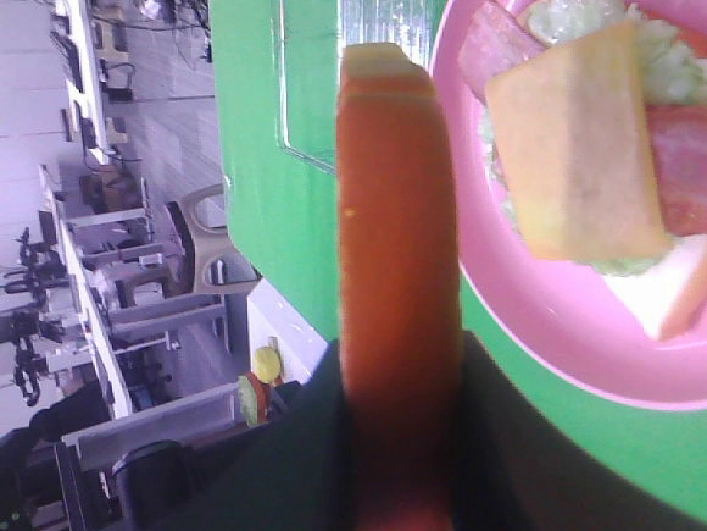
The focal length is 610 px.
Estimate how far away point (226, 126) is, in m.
0.72
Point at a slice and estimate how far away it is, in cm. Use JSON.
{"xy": [567, 109], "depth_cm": 24.5}
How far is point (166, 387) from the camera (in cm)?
470.7
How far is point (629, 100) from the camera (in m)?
0.22
